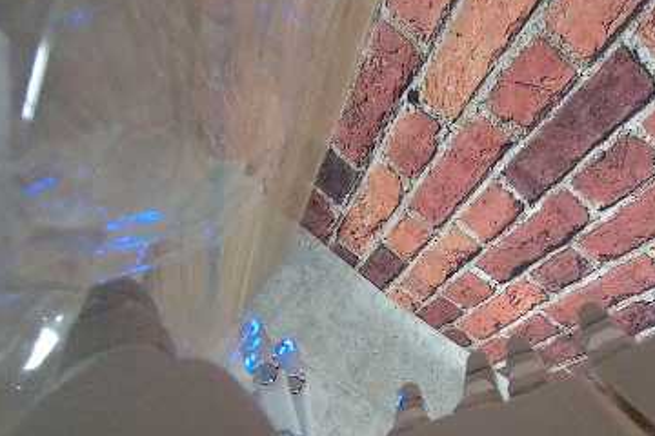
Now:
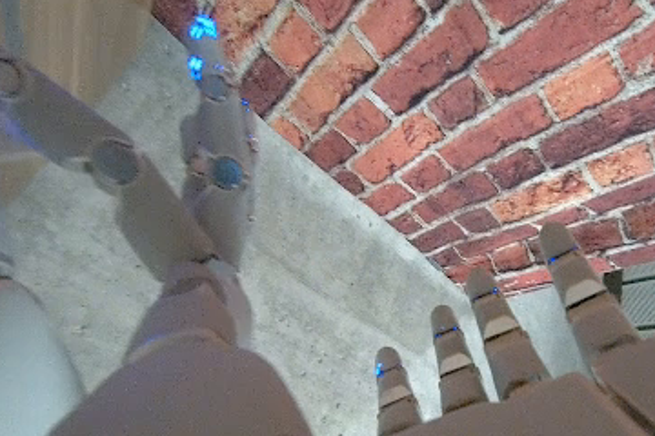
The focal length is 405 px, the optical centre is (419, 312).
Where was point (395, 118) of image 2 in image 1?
[499, 286]
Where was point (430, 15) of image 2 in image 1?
[528, 205]
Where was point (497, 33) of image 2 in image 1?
[597, 211]
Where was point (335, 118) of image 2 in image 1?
[443, 289]
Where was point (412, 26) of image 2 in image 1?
[511, 215]
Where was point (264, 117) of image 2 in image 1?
[383, 289]
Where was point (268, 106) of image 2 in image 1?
[385, 282]
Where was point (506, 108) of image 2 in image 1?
[614, 269]
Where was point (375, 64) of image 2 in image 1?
[478, 246]
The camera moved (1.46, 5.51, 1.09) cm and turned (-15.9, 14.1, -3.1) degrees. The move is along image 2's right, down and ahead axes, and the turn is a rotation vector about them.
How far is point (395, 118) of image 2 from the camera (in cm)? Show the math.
Match in image 1: (499, 286)
Lens distortion: small, but non-square pixels can throw off triangulation
Estimated depth ≈ 62.6 cm
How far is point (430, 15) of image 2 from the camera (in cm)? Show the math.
Match in image 1: (528, 205)
Lens distortion: small, but non-square pixels can throw off triangulation
Estimated depth ≈ 48.3 cm
